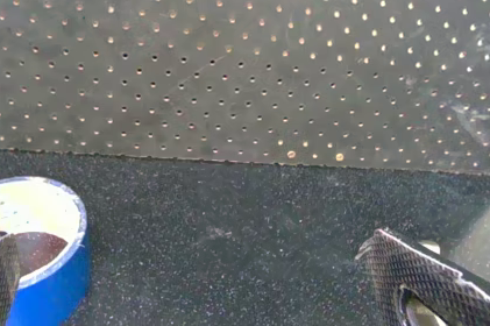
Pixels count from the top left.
> The pegboard seen at x=296, y=35 is where the tape roll has to end up. Which way does it move, left or right?
A: right B: left
A: right
> Does pushing the gripper 20cm ahead make its fingertips undershoot the tape roll?
A: No B: Yes
A: No
> Given the pegboard seen at x=296, y=35, is the tape roll down or up from it in the picture?
A: down B: up
A: down
